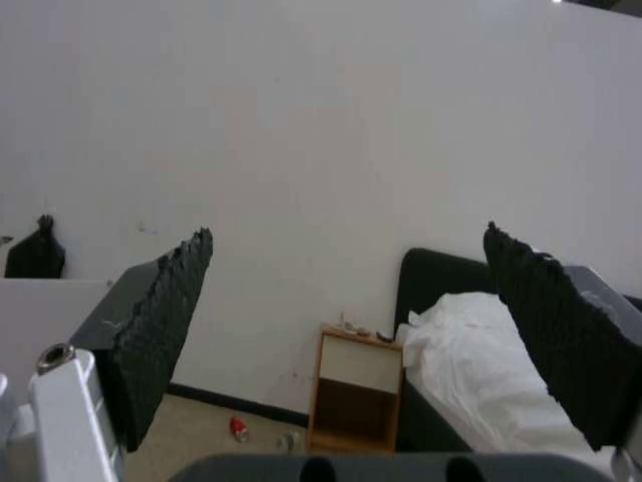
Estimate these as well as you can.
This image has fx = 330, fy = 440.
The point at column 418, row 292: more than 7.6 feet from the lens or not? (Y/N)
N
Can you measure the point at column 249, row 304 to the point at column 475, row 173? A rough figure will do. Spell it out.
five feet
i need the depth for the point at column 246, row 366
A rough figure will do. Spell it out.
six feet
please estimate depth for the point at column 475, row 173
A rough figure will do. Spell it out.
six feet
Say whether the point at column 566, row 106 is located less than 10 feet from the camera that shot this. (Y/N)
Y
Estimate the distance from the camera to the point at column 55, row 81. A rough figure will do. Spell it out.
six feet
